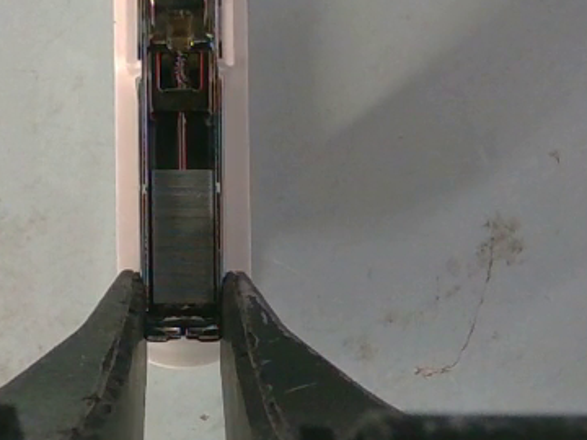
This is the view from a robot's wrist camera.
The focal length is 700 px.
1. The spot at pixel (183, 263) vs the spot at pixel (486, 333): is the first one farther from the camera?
No
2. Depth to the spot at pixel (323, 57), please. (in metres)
Roughly 0.165 meters from the viewpoint.
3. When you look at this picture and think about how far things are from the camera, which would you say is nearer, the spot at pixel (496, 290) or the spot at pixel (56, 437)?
The spot at pixel (56, 437), it seems.
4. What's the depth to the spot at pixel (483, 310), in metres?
Estimated at 0.171 meters.
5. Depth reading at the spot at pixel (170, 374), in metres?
Depth: 0.161 meters.
